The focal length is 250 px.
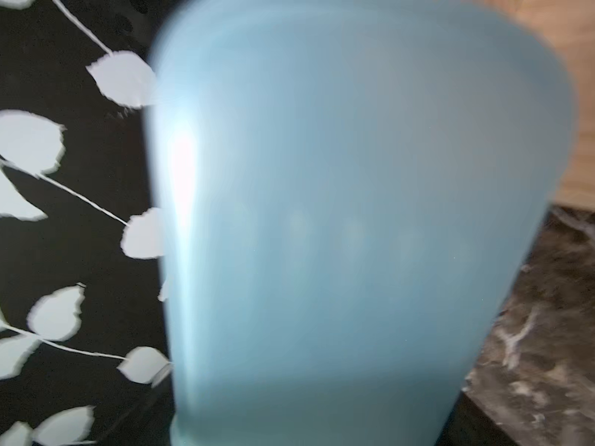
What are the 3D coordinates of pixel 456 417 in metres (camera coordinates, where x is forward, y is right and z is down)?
(0.067, 0.044, 0.050)

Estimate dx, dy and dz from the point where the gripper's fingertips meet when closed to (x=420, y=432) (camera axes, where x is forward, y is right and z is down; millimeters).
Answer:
(2, 46, 24)

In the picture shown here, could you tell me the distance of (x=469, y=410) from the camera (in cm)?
6.6

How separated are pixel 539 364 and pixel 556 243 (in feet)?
0.422

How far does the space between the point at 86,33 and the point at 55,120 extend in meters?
0.122

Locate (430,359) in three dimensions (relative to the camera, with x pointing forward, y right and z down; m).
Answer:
(0.095, 0.052, 0.050)

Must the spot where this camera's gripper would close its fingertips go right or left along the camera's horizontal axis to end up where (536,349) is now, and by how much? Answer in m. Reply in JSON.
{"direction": "right", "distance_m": 0.247}

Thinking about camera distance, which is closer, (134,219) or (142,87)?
(142,87)

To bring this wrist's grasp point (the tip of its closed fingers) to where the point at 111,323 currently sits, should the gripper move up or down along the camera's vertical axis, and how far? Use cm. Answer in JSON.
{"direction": "down", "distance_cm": 12.5}

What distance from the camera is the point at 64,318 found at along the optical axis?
428 mm

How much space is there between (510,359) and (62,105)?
0.643m

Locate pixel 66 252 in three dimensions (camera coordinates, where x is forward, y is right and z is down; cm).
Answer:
(40.9, -37.3, 4.5)

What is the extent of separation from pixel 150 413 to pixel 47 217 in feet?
1.534

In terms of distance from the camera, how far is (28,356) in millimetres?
410

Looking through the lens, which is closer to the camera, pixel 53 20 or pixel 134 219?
pixel 53 20

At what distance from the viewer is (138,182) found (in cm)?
44.7

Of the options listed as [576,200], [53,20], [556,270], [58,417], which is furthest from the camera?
[58,417]

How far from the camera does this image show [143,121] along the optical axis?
429mm

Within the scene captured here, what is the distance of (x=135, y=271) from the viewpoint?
479 mm

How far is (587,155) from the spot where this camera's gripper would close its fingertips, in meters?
0.175

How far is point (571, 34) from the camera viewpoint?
0.161 metres

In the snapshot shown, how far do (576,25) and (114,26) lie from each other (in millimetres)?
519

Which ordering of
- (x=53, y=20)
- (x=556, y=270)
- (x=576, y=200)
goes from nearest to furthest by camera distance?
(x=576, y=200) < (x=556, y=270) < (x=53, y=20)

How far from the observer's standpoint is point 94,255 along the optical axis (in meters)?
0.434

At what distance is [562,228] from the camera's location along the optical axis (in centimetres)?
28.5

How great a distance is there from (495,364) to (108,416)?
692 mm
